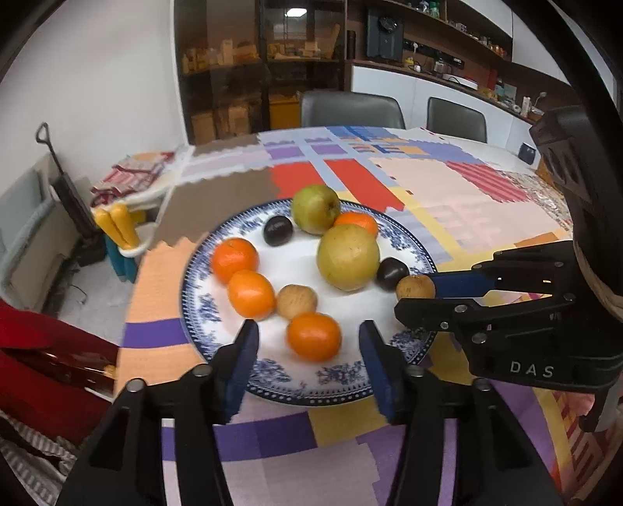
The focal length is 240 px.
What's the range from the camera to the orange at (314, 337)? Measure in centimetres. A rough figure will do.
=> 13 centimetres
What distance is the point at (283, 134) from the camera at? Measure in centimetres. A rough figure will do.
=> 53 centimetres
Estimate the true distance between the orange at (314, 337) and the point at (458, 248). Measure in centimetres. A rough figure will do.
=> 20 centimetres
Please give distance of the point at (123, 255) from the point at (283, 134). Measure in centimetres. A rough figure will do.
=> 112 centimetres
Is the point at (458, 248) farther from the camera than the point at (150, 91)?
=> No
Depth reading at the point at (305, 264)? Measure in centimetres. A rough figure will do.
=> 21 centimetres
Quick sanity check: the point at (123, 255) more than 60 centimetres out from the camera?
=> Yes
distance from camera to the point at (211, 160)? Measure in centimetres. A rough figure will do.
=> 42 centimetres
